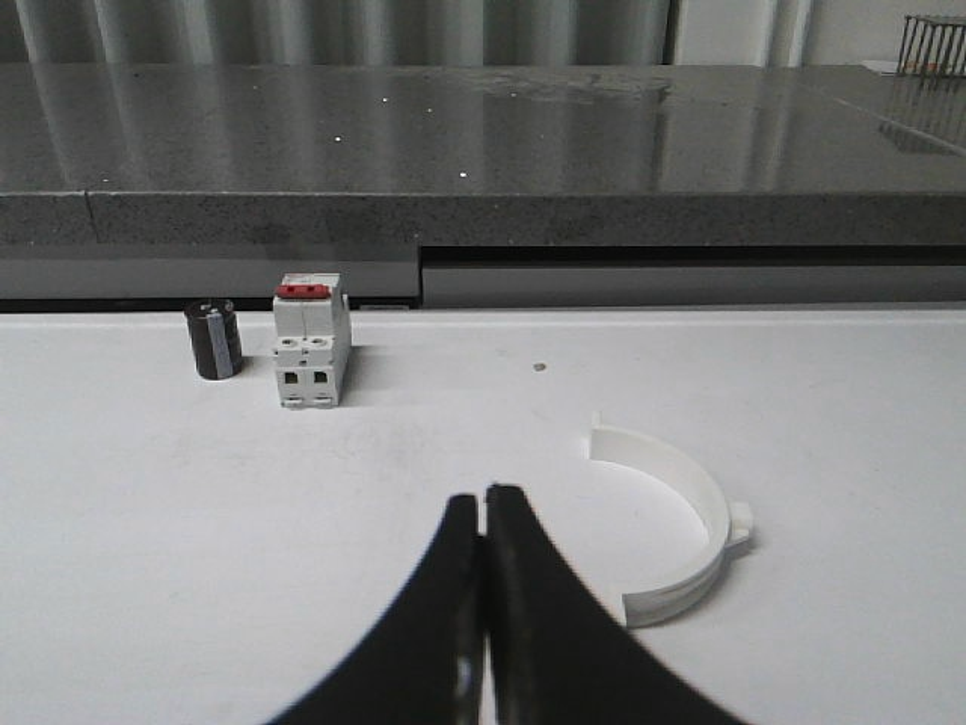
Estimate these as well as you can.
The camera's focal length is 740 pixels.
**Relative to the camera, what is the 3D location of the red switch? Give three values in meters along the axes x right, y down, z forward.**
(-0.100, -0.002, 0.445)

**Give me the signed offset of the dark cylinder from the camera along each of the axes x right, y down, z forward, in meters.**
(-0.171, -0.003, 0.481)

